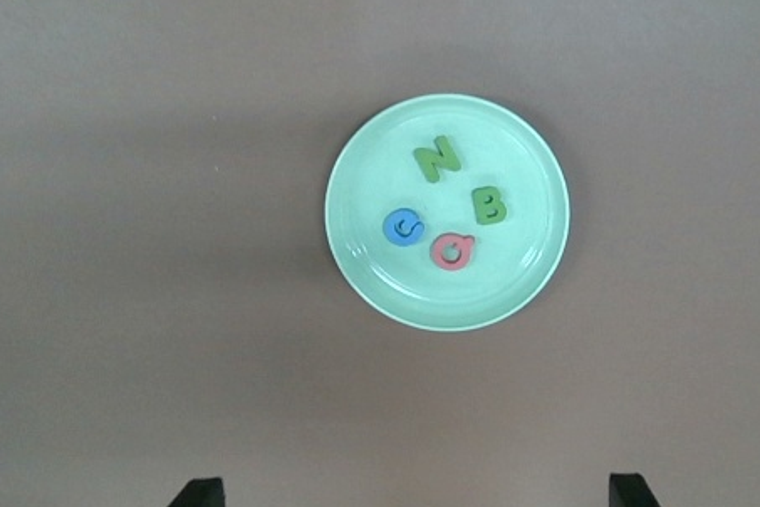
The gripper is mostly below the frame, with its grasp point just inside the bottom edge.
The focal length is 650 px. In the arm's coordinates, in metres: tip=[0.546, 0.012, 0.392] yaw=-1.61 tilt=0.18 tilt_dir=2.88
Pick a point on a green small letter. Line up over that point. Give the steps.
Green small letter: at (443, 156)
Going straight down, the gripper lands at: (461, 186)
Gap right in the image ~ -0.015 m
Gap up in the image ~ 0.024 m
Image right, in the arm's axes = (cos(yaw), sin(yaw)) = (cos(-1.61), sin(-1.61)) = (-0.039, -0.999)
Image up, in the arm's axes = (-sin(yaw), cos(yaw)) = (0.999, -0.039)
Move = gap right * image right + gap up * image up = -0.015 * (-0.039, -0.999) + 0.024 * (0.999, -0.039) = (0.025, 0.014) m
New position = tip + move = (0.546, 0.012) + (0.025, 0.014) = (0.571, 0.026) m
Distance to move = sqrt(0.025**2 + 0.014**2) = 0.029 m
Lined up already (within 0.02 m)? 0.029 >= 0.02, so no
